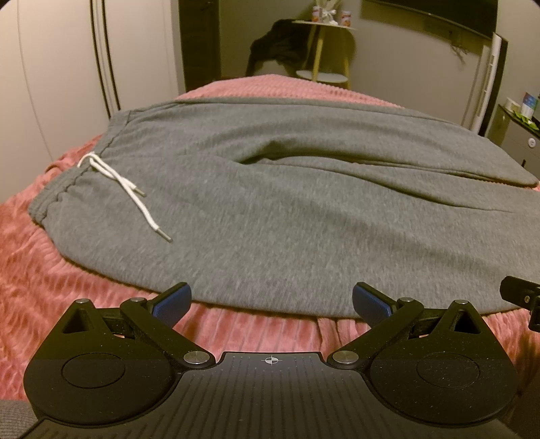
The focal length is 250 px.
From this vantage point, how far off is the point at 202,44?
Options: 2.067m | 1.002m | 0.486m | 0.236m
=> 2.067m
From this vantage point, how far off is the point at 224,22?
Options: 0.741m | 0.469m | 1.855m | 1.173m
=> 1.855m
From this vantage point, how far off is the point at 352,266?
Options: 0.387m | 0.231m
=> 0.231m
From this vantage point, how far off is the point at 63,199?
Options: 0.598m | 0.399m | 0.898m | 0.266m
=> 0.266m
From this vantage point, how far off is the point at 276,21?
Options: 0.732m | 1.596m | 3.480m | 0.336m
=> 1.596m
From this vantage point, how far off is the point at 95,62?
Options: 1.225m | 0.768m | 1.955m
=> 0.768m
